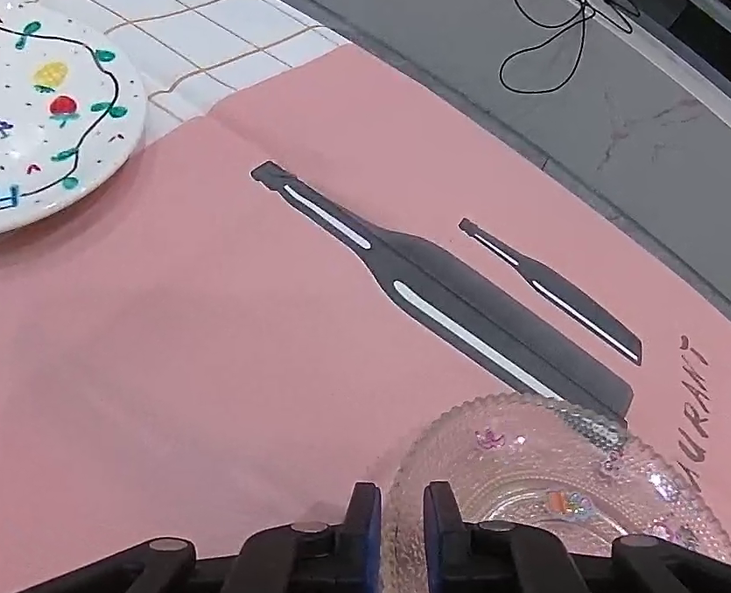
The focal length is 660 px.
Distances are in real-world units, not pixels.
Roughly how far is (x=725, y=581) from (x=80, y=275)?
178 millimetres

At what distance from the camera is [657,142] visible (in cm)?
113.3

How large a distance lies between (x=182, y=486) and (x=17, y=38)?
19.9 cm

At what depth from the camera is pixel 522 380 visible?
0.748 feet

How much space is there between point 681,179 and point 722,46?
36.7 centimetres

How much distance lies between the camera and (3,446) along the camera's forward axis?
0.140 metres

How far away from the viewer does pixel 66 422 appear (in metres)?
0.151

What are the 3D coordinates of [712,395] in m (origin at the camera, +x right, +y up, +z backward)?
(0.165, -0.046, -0.277)

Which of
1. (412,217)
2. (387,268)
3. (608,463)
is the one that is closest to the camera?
(608,463)

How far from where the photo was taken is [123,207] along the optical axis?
0.204 metres

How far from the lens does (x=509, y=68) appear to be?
1.192 metres

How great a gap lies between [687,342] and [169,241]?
9.65 inches

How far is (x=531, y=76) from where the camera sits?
3.871 ft

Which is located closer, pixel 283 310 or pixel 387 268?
pixel 283 310

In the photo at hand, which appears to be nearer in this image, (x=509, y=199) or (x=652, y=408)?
(x=652, y=408)

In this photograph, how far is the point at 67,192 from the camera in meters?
0.185

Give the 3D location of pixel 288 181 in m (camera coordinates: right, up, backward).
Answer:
(-0.030, 0.044, -0.246)

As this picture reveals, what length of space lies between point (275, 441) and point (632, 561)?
0.110 metres

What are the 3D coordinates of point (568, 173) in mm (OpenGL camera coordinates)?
(400, 249, -1239)

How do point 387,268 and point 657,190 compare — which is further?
point 657,190

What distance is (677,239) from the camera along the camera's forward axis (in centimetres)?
121.2

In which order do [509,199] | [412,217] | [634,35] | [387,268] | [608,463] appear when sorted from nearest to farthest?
1. [608,463]
2. [387,268]
3. [412,217]
4. [509,199]
5. [634,35]

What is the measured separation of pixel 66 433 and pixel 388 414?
0.094m
